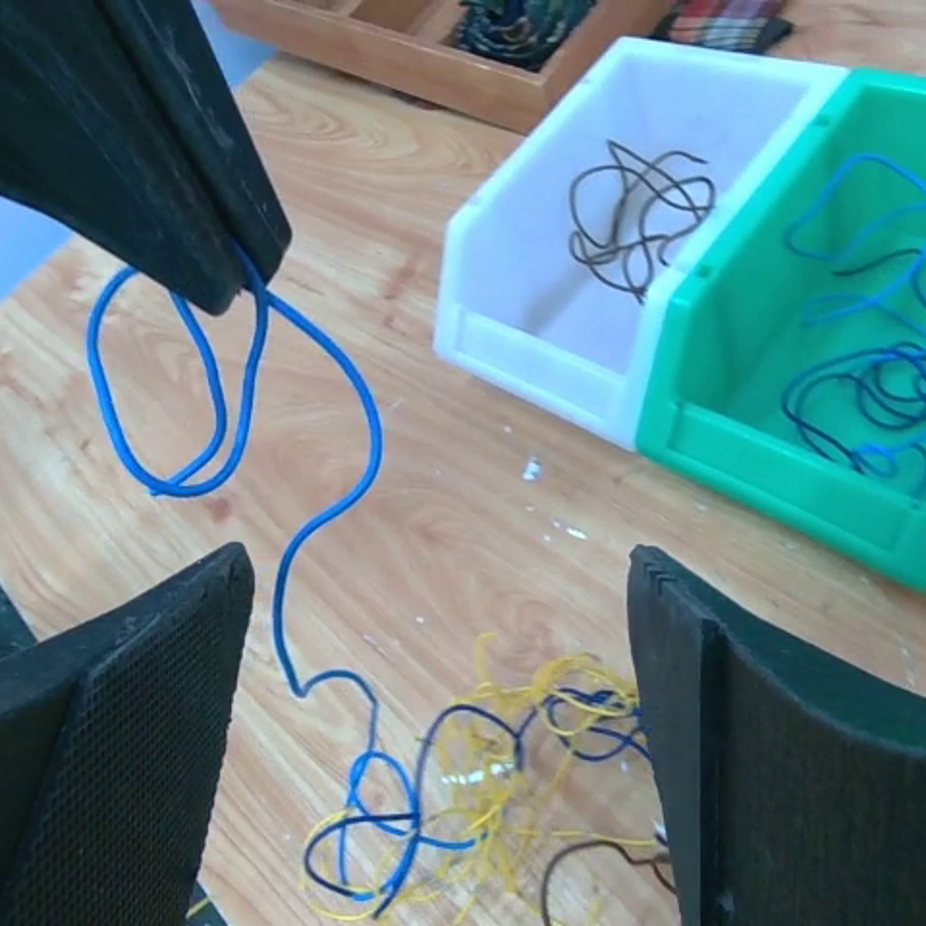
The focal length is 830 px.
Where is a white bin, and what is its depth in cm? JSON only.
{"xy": [525, 284], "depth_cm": 42.6}
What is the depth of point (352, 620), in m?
0.38
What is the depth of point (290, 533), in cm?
42.2
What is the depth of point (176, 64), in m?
0.10
